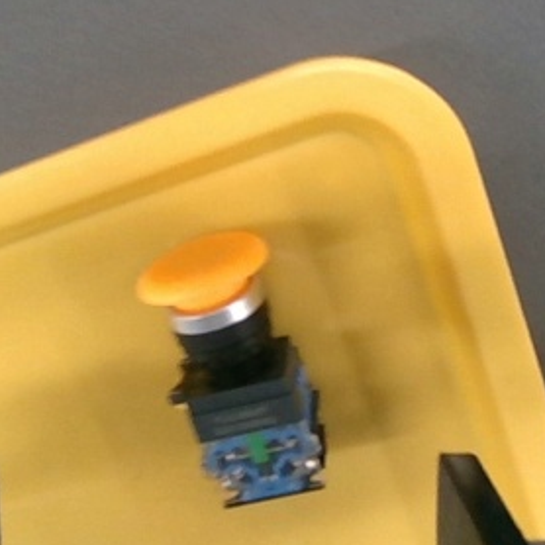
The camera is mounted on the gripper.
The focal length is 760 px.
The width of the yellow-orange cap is 1.5 inches.
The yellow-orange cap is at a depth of 8.5 inches.
